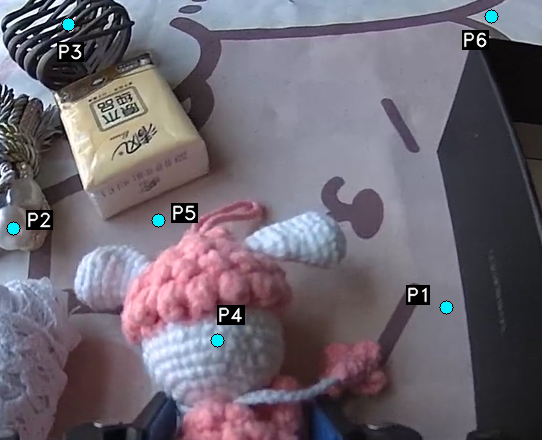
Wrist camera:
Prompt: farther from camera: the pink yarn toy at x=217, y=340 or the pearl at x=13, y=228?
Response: The farther one is the pearl.

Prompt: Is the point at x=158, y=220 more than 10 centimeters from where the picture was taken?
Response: yep

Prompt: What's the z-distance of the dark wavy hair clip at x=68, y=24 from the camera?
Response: Roughly 23.5 centimeters from the viewpoint.

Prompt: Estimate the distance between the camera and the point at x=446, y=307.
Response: Its depth is about 18.4 centimeters.

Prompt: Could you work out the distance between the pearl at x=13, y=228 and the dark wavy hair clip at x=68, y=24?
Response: About 12.0 centimeters, straight-line.

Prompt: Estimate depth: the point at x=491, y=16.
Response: Maybe 29.3 centimeters.

